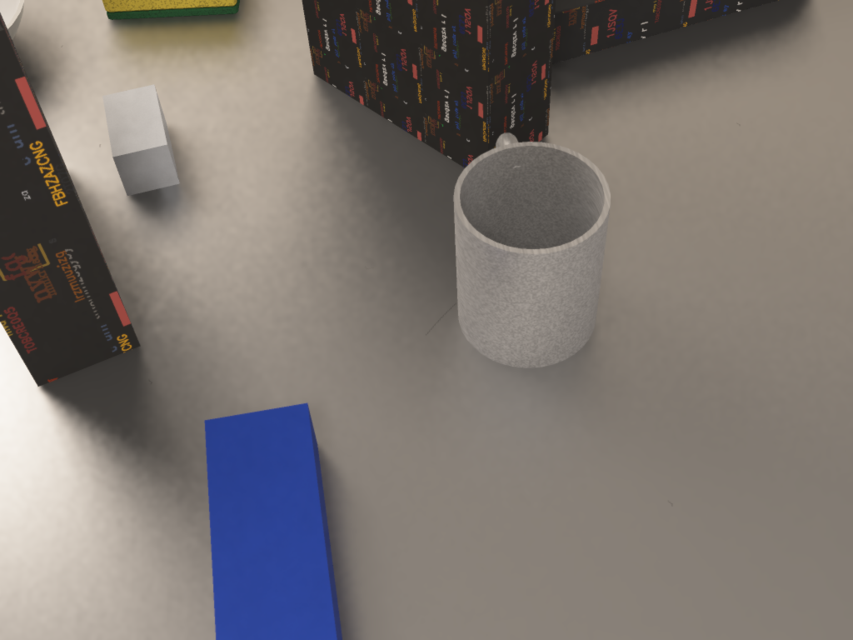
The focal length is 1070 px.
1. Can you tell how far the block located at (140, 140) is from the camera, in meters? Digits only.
0.654
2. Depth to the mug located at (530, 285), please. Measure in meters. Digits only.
0.522
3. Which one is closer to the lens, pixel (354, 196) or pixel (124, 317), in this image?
pixel (124, 317)
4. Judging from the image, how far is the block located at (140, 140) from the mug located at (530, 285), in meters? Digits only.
0.276
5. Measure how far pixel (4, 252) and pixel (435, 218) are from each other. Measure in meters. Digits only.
0.249
